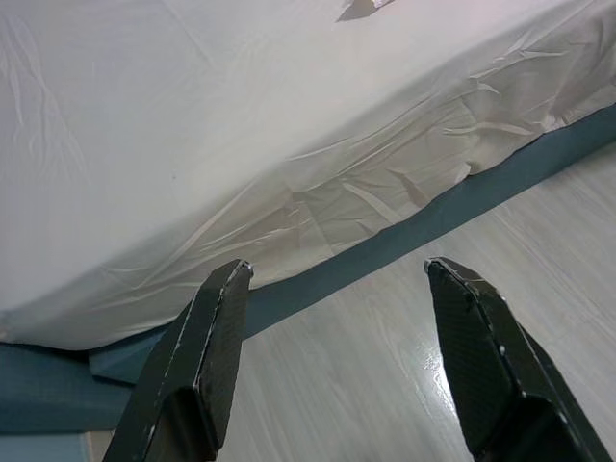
farther from camera (the spot at pixel (89, 237) vs the spot at pixel (398, 368))	spot at pixel (398, 368)
depth to the spot at pixel (344, 15) (m)	0.561
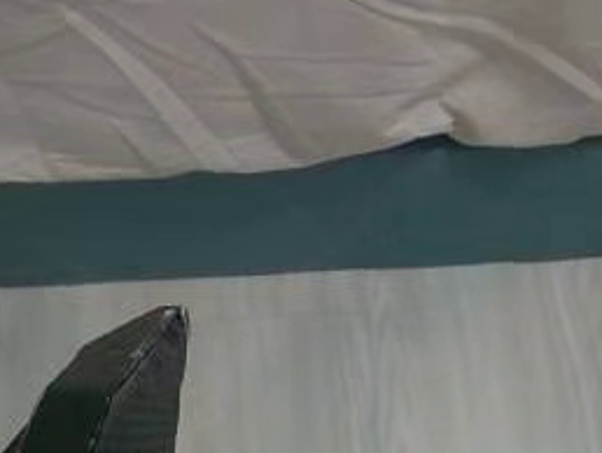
farther from camera (the pale wood-look floor at (365, 442) vs the spot at pixel (549, 110))	pale wood-look floor at (365, 442)
depth to the spot at pixel (589, 372) (m)	0.781
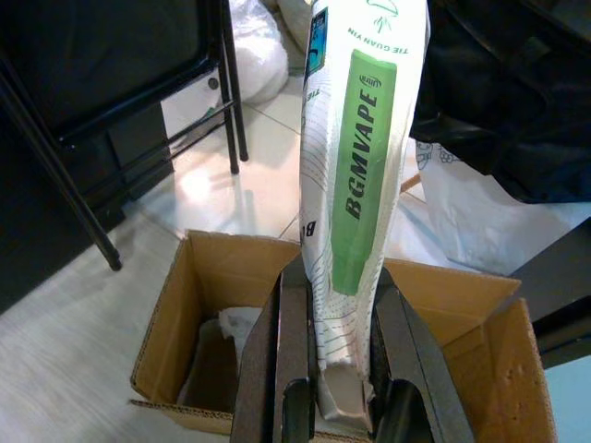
farther from camera (the spot at pixel (82, 384) vs the open cardboard box at (171, 314))	spot at pixel (82, 384)
depth to the green label at (355, 185) (m)	0.069
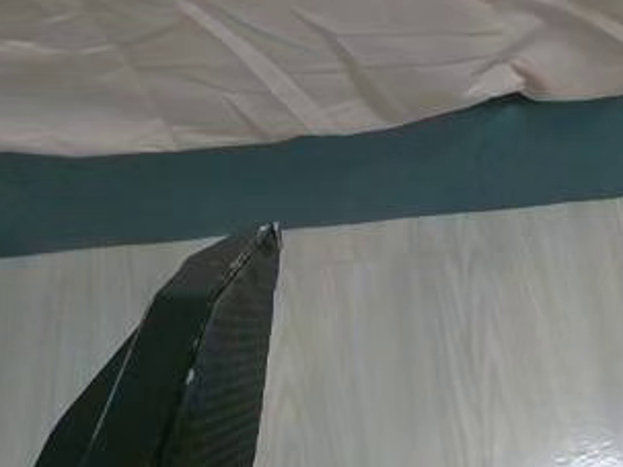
farther from camera (the spot at pixel (321, 280) vs the spot at pixel (537, 136))	spot at pixel (321, 280)
depth to the spot at pixel (70, 124) (m)	0.625
